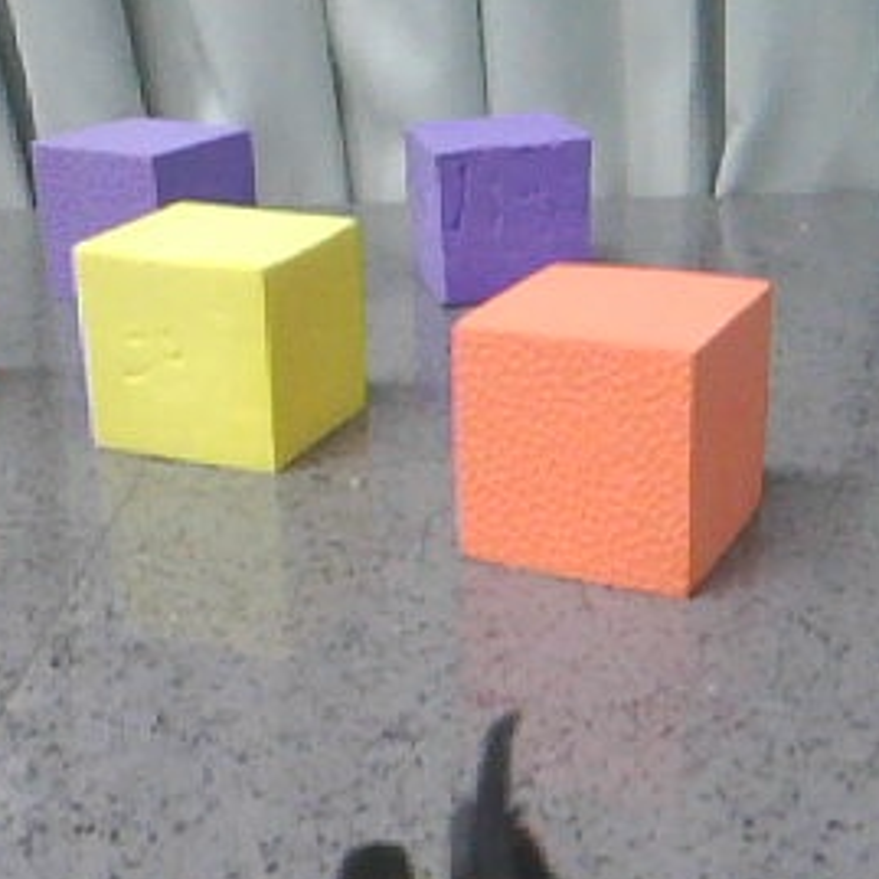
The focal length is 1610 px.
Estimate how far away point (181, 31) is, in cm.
75.6
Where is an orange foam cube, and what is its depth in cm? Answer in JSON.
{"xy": [609, 380], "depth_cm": 36.0}
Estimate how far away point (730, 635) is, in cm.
35.6
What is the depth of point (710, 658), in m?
0.35
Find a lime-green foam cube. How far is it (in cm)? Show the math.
Pixel: (223, 312)
Opposite edges: (83, 336), (364, 336)
Span in the image = 364 − 83 = 281 px
Actual span ≈ 8.3 cm
Depth = focal length × actual span ÷ span in the image = 1610 × 8.3 ÷ 281 = 47.6 cm
